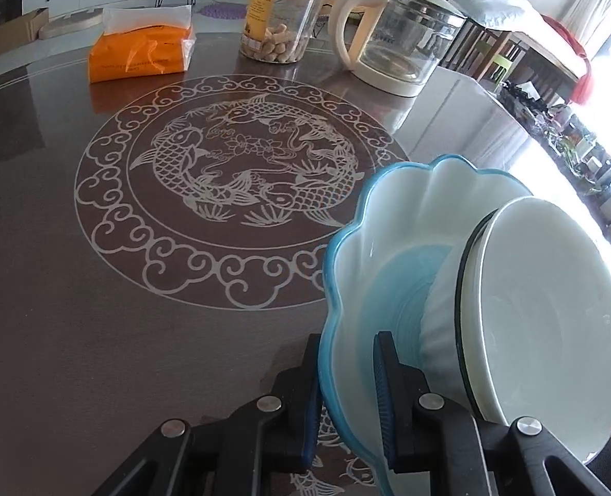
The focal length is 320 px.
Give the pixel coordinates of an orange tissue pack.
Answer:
(139,51)

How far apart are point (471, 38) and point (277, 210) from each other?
7.547ft

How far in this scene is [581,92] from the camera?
5.466ft

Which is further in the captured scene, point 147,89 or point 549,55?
point 549,55

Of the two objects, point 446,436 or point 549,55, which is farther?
point 549,55

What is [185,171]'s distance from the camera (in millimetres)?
272

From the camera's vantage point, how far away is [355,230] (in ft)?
0.376

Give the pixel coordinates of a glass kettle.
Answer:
[398, 45]

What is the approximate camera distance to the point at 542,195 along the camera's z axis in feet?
1.446

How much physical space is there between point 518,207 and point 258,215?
202 millimetres

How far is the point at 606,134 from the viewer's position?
6.097 feet

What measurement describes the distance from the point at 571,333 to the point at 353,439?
0.122 m

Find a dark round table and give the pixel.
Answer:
(61, 293)

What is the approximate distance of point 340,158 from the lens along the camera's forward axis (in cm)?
33.3

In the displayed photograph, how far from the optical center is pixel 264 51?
1.338 ft

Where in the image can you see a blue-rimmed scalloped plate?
(398, 236)

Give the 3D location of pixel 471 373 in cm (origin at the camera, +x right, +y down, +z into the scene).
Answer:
(4.6, 3.5, 7.5)

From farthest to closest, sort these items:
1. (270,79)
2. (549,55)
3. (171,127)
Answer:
(549,55), (270,79), (171,127)

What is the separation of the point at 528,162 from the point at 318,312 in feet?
1.804

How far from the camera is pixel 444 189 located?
150mm

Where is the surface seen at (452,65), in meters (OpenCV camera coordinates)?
(1.038, -1.382, 1.894)
